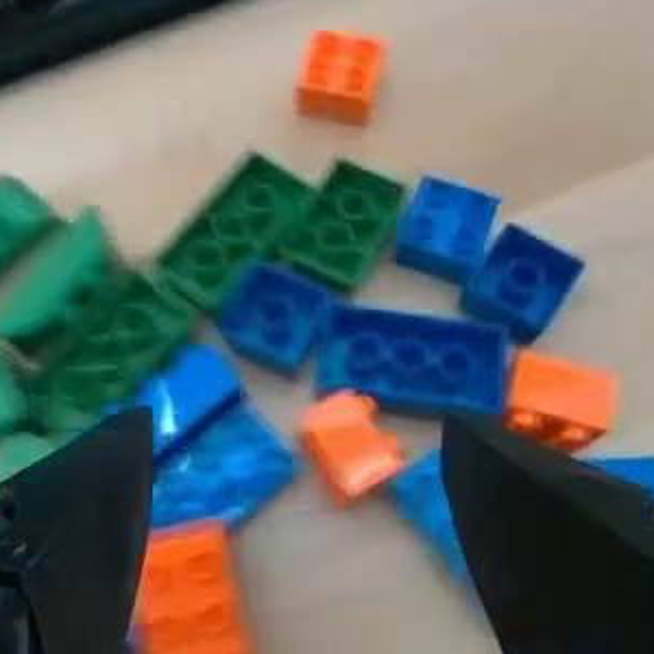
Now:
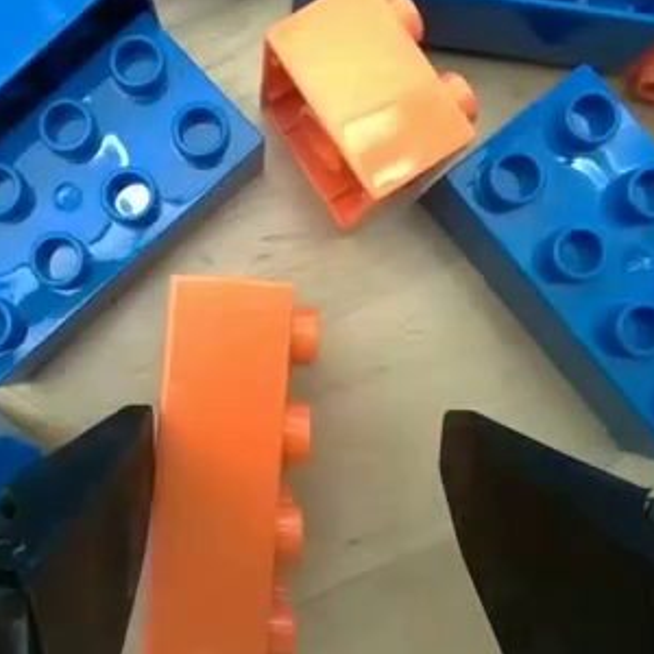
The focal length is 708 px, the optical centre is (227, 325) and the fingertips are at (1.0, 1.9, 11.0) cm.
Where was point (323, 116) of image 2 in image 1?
[329, 455]
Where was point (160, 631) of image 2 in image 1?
out of view
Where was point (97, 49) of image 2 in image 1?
[218, 417]
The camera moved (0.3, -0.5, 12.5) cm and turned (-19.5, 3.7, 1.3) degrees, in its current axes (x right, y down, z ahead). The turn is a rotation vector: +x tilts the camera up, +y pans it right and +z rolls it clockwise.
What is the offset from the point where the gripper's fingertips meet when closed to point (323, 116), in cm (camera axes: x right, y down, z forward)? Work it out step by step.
Same point in image 1: (329, 455)
Lens distortion: small
Without the rotation = (329, 455) rotated by (19.5, -3.7, -1.3) degrees = (282, 210)
Shift in y = 210 - 116 = 94 px
Pixels from centre = 210 - 325 = -115 px
Depth = (focal length * move down - pixels from centre * move ahead) / shift = (708 * (-0.5) - (-115) * 12.5) / 94 = (-354 - (-1437.5)) / 94 = 1083.5 / 94 = 11.5 cm
Right of the camera = (x - centre x) * depth / focal length = (323 - 227) * 11.5 / 708 = 1.6 cm
Down from the camera = (y - centre y) * depth / focal length = (116 - 325) * 11.5 / 708 = -3.4 cm
Offset = (right, down, depth) - fingertips = (1.6, -3.4, 11.5) - (1.0, 1.9, 11.0) = (0.6, -5.3, 0.5) cm
Between the fingers? no
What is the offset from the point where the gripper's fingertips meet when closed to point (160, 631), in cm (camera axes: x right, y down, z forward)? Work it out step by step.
Same point in image 1: out of view, so can't triangulate
Depth by eye ≈ 11.0 cm
Right of the camera = (x - centre x) * depth / focal length = (160 - 227) * 11.0 / 708 = -1.0 cm
Down from the camera = (y - centre y) * depth / focal length = (631 - 325) * 11.0 / 708 = 4.8 cm
Offset = (right, down, depth) - fingertips = (-1.0, 4.8, 11.0) - (1.0, 1.9, 11.0) = (-2.0, 2.9, 0.0) cm
Between the fingers? no
